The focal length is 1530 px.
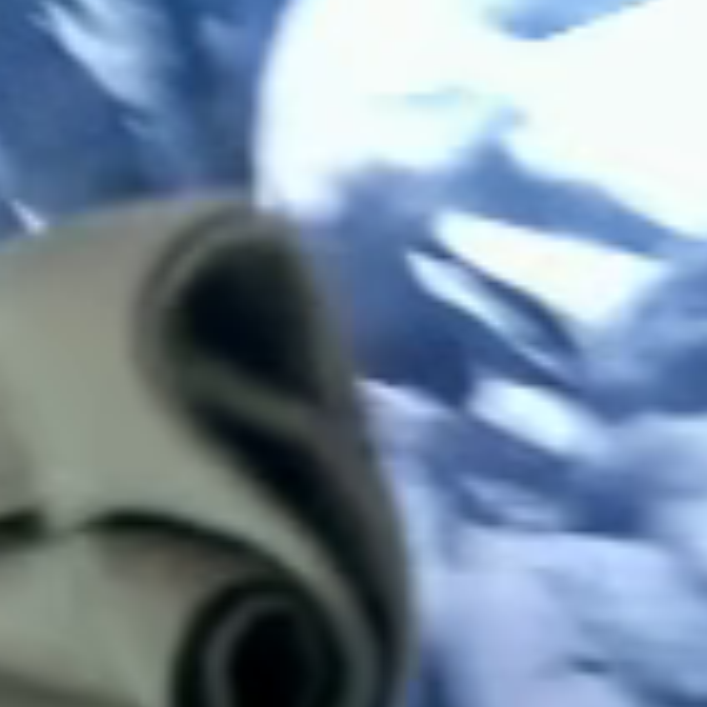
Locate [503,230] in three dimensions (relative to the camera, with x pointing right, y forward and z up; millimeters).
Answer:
(13, 138, 11)

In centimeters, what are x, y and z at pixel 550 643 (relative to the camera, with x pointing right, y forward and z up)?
(2.1, 16.1, -3.0)

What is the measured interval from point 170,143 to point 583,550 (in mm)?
58

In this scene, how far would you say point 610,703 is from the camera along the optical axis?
16.0 centimetres

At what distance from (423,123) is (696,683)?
60 millimetres

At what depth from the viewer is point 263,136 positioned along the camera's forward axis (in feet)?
0.49

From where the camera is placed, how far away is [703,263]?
0.13m

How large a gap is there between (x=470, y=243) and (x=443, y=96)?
14 millimetres

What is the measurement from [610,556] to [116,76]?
6.9 cm

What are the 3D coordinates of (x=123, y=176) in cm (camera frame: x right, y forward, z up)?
(-2.5, 16.6, 1.9)

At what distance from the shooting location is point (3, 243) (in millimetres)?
185

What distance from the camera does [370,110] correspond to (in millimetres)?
141

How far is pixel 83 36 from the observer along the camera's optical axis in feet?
0.52

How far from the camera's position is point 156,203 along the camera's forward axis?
0.542ft

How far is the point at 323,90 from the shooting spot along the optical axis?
0.468ft

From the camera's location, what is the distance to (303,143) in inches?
5.81

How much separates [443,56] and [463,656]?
6.9cm
